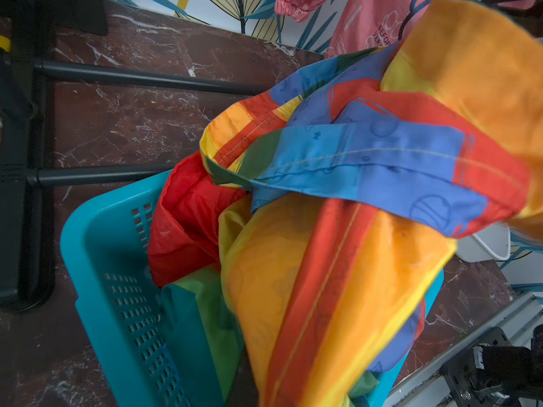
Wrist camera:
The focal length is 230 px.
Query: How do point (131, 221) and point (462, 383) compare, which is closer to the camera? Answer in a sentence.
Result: Pretty sure it's point (131, 221).
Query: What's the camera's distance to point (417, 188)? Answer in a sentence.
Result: It's about 81 mm away.
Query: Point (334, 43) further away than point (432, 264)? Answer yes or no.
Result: Yes.
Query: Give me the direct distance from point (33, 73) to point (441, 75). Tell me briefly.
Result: Close to 409 mm.
